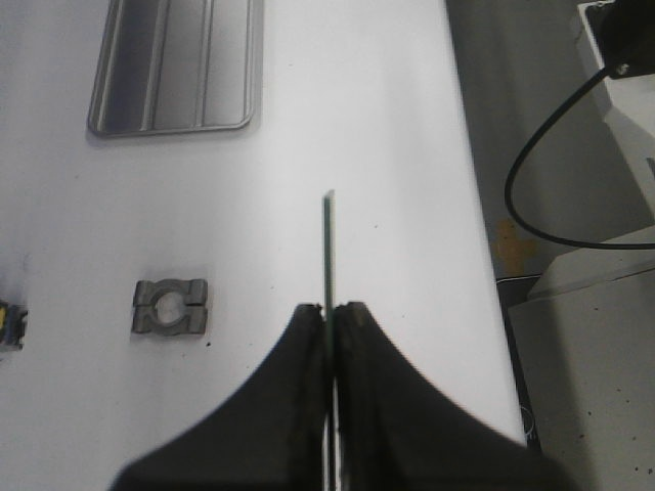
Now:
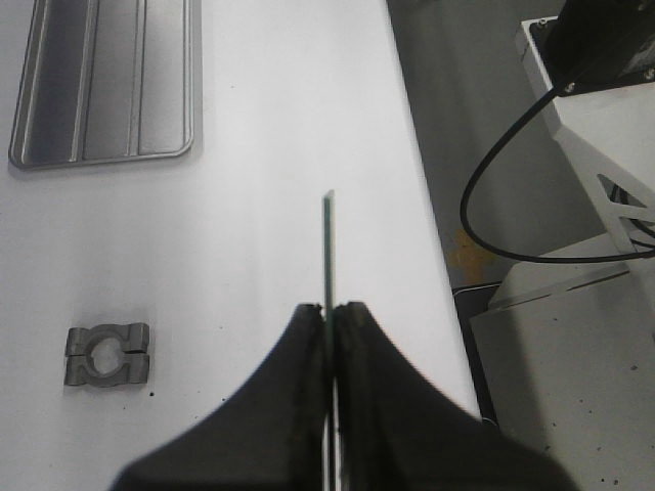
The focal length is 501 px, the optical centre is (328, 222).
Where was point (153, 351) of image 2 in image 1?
[210, 305]
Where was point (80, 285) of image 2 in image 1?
[147, 243]
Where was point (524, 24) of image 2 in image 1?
[580, 7]
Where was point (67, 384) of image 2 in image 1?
[133, 331]
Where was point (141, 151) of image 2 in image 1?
[205, 123]
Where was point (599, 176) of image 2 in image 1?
[648, 160]
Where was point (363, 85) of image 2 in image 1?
[415, 66]
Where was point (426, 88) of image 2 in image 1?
[475, 76]
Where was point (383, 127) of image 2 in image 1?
[432, 107]
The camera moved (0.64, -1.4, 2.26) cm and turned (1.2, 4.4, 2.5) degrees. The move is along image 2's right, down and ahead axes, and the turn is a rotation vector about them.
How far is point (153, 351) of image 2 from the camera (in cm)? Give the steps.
Match in image 1: (210, 305)
Lens distortion: small
Without the rotation = (210, 305) rotated by (-1.2, -4.4, -2.5) degrees = (172, 324)
Parallax in y = 324 - 351 = -27 px
Pixels from centre = 324 - 222 = 102 px
Depth = (focal length × move down - pixels from centre × move ahead) / parallax = (501 × (-1.4) - 102 × 2.26) / (-27) = (-701.4 - 230.52) / (-27) = -931.92 / (-27) = 34.5 cm
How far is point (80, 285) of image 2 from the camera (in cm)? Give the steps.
Match in image 1: (147, 243)
Lens distortion: small
Without the rotation = (147, 243) rotated by (-1.2, -4.4, -2.5) degrees = (103, 263)
Parallax in x = 103 - 80 = 23 px
Pixels from centre = 103 - 328 = -225 px
Depth = (focal length × move right - pixels from centre × move ahead) / parallax = (501 × 0.64 - (-225) × 2.26) / 23 = (320.64 - (-508.5)) / 23 = 829.14 / 23 = 36.0 cm
